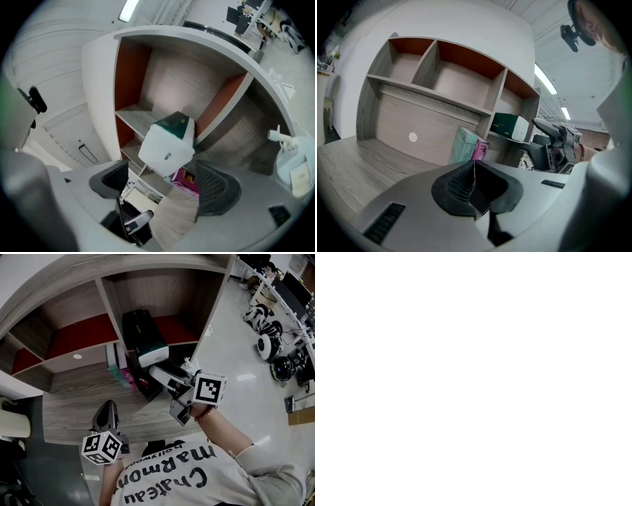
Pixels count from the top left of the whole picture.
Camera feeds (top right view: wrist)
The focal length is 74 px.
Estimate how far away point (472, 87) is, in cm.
35.4
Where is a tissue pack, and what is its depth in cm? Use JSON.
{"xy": [511, 126], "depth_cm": 20.9}
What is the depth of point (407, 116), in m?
0.292
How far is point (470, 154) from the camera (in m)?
0.213
